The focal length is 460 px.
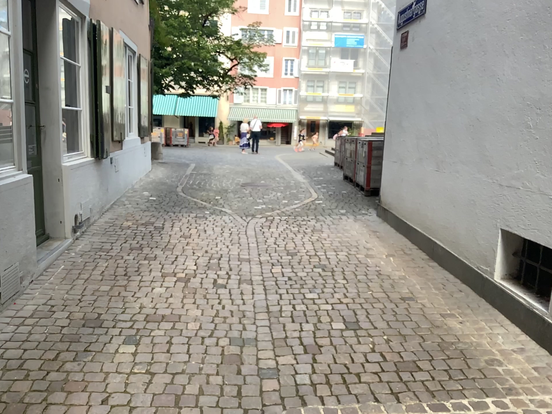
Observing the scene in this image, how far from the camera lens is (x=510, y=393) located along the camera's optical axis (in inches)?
93.2

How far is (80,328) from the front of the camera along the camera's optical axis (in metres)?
2.86

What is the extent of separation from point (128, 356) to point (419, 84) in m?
3.97

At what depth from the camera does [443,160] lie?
4280 mm

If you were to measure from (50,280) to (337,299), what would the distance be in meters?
2.21

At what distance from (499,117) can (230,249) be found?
8.76ft

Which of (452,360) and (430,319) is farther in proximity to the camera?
(430,319)

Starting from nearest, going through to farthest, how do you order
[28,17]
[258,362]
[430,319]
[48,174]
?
[258,362], [430,319], [28,17], [48,174]

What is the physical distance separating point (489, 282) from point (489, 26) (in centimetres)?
194

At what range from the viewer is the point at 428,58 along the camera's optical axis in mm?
4729

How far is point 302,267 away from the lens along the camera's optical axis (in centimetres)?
421

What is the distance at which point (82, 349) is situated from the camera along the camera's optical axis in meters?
2.61

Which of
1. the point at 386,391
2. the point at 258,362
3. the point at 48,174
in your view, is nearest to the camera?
the point at 386,391

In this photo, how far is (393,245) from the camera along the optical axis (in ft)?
16.4

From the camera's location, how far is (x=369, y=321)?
3131mm

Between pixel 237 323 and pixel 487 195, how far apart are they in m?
2.10

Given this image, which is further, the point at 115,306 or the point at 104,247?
the point at 104,247

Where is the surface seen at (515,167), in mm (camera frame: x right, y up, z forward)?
(1638, 271, 3195)

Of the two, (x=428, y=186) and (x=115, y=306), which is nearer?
(x=115, y=306)

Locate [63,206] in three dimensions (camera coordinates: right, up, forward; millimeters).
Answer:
(-2041, 4, 4438)

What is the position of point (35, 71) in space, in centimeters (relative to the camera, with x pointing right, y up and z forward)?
(-209, 118, 402)

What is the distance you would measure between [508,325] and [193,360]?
207cm

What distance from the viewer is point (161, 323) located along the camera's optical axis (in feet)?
9.78
